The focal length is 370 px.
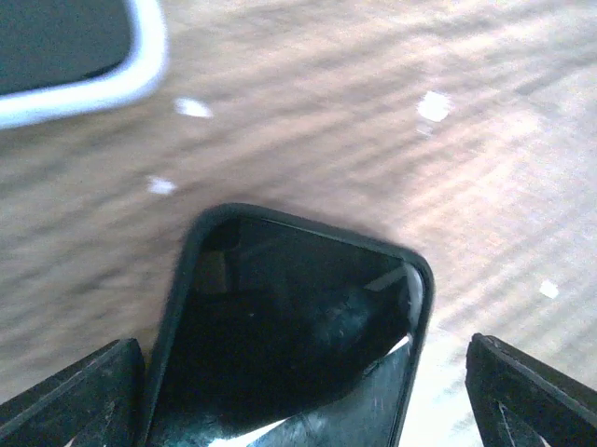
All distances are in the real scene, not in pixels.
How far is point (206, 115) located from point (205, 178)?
0.017 metres

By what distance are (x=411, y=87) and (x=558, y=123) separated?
0.216 feet

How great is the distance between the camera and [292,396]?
107mm

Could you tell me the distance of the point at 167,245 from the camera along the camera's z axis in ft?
0.325

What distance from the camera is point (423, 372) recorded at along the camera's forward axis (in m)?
0.126

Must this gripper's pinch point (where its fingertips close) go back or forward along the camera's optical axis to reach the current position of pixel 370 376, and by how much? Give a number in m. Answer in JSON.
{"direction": "forward", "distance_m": 0.020}

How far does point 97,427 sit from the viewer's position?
7.9cm

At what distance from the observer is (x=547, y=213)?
139 mm

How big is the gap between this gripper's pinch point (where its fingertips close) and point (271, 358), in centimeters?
1.4

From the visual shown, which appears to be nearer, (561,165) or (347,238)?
(347,238)

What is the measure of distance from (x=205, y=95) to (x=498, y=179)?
0.104 m

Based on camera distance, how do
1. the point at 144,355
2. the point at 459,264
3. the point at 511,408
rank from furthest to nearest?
the point at 459,264 → the point at 144,355 → the point at 511,408

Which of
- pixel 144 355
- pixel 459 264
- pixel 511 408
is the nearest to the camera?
pixel 511 408

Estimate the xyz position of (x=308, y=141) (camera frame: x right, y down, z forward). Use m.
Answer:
(0.002, -0.026, 0.109)

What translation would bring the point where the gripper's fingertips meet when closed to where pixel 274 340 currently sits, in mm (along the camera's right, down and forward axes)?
(-9, -2, 10)

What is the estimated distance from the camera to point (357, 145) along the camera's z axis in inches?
4.50

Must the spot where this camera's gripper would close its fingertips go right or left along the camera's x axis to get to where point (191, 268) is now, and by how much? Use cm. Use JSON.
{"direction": "left", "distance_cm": 3.1}

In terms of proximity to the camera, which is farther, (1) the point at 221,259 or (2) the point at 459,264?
(2) the point at 459,264

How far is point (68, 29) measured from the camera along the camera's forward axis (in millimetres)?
79

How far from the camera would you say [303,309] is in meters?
0.107

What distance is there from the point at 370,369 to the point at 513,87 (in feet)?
0.367

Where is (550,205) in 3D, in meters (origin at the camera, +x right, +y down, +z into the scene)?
(0.096, -0.008, 0.140)

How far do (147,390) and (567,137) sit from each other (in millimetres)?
170

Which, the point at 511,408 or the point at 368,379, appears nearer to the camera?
the point at 511,408

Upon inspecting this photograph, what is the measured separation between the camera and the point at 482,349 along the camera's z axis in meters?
0.086

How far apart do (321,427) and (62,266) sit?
0.086 m

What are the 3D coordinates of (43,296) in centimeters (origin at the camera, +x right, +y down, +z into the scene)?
(-6.5, 1.8, 9.1)
